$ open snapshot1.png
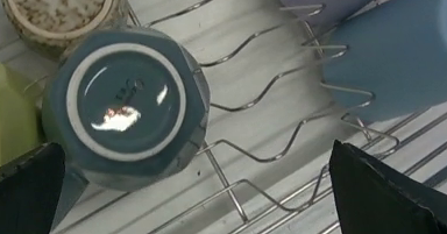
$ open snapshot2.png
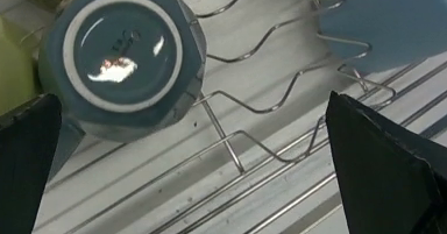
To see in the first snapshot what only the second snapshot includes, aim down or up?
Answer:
down
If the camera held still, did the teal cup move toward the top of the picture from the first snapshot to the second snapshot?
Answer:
yes
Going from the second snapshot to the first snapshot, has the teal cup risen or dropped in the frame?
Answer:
dropped
